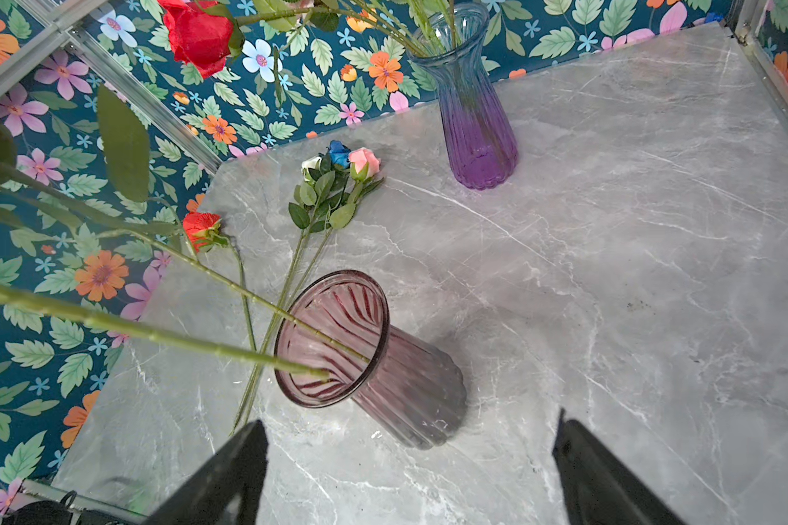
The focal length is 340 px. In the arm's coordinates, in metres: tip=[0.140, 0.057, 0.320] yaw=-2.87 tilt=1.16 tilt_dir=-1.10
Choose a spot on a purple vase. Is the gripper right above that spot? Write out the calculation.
Purple vase: at (480, 140)
Where the gripper would land: (542, 491)
Error right in the image ≈ 0.017 m, ignoring height (the point only appears left of the landing spot because of the viewpoint)
Error up in the image ≈ 0.373 m
Image right, in the arm's axes = (cos(yaw), sin(yaw)) = (cos(-2.87), sin(-2.87)) = (-0.963, -0.268)
Image up, in the arm's axes = (-sin(yaw), cos(yaw)) = (0.268, -0.963)
Move = error right * image right + error up * image up = 0.017 * (-0.963, -0.268) + 0.373 * (0.268, -0.963) = (0.084, -0.364) m
Target = tip + move = (0.140, 0.057) + (0.084, -0.364) = (0.224, -0.307) m
Distance to move = sqrt(0.084^2 + (-0.364)^2) = 0.374 m
Lined up (within 0.02 m)? 0.374 >= 0.02, so no
